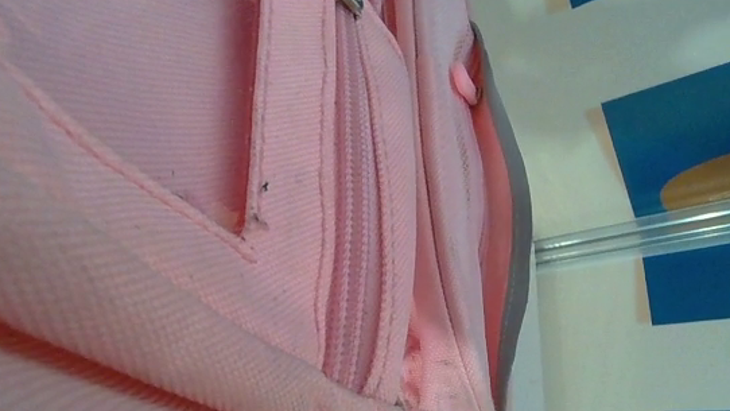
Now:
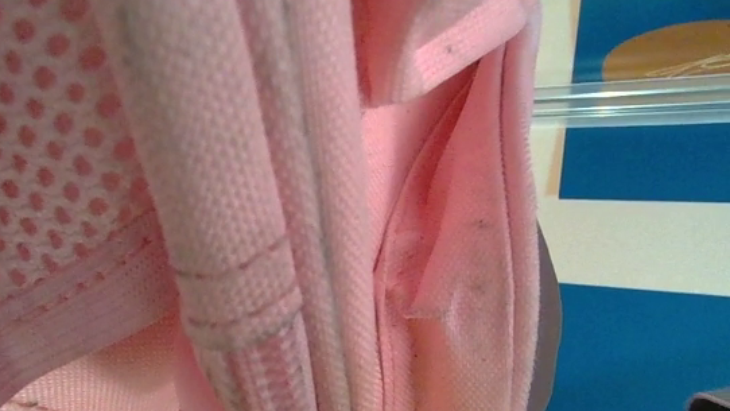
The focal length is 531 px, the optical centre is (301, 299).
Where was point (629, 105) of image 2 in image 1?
[699, 229]
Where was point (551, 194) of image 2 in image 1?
[643, 322]
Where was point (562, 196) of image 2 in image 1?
[655, 322]
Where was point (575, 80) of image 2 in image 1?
[638, 214]
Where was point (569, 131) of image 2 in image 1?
[645, 260]
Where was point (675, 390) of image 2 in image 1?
out of view
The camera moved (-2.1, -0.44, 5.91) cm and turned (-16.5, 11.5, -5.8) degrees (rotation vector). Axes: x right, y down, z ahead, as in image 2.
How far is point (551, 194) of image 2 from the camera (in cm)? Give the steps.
Same point in image 1: (643, 322)
Lens distortion: small
Corrected for the turn = (643, 322) rotated by (16.5, -11.5, 5.8) degrees = (516, 199)
Shift in x = 516 - 551 = -35 px
Pixels from centre = 516 - 301 = 215 px
Depth = (focal length * move right - pixels from centre * move ahead) / shift = (531 * (-2.1) - 215 * 5.91) / (-35) = (-1115.1 - 1270.65) / (-35) = -2385.75 / (-35) = 68.2 cm
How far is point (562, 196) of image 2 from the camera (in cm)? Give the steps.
Same point in image 1: (655, 322)
Lens distortion: small
Corrected for the turn = (655, 322) rotated by (16.5, -11.5, 5.8) degrees = (526, 200)
Shift in x = 526 - 562 = -36 px
Pixels from centre = 526 - 301 = 225 px
Depth = (focal length * move right - pixels from centre * move ahead) / shift = (531 * (-2.1) - 225 * 5.91) / (-36) = (-1115.1 - 1329.75) / (-36) = -2444.85 / (-36) = 67.9 cm
